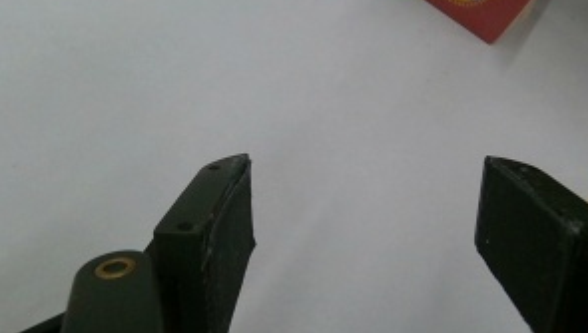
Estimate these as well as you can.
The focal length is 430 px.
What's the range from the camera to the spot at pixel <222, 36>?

21.7 centimetres

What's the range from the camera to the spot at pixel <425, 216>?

19.3 centimetres

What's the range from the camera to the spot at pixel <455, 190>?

20.2 centimetres

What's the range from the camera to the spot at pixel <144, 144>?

18.6 centimetres

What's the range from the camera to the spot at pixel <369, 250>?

18.2 centimetres

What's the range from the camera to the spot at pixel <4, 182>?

17.1 centimetres

